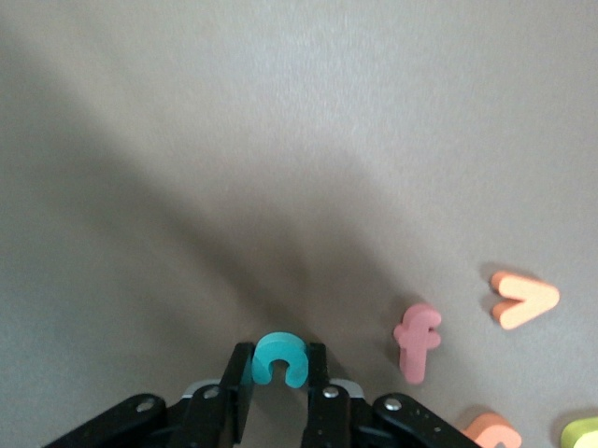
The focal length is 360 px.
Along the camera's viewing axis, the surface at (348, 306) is 15.3 centimeters out.
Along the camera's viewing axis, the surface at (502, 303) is 15.0 centimeters out.
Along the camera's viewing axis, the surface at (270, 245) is 14.8 centimeters out.
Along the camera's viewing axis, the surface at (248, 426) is 16.4 centimeters out.
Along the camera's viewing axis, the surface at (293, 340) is 15.1 centimeters out.
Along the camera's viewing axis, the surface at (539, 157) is 14.0 centimeters out.
